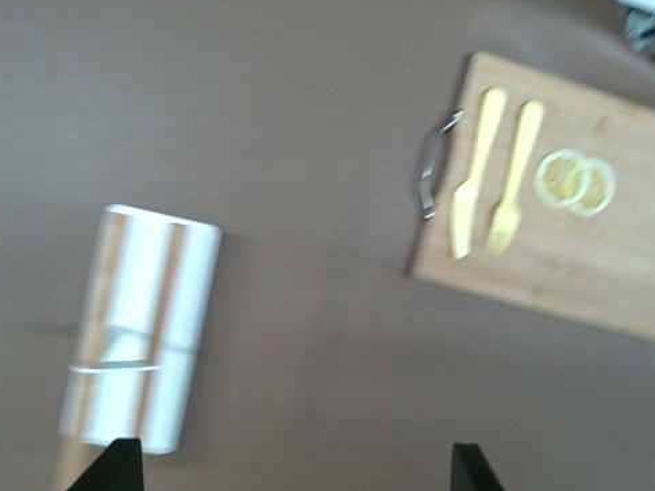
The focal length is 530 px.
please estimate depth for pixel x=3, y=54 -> Maybe 483 millimetres.
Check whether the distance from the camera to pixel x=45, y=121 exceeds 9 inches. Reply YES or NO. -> YES
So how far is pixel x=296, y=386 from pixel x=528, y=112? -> Somewhere around 375 millimetres.
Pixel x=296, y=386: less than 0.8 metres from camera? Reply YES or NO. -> YES
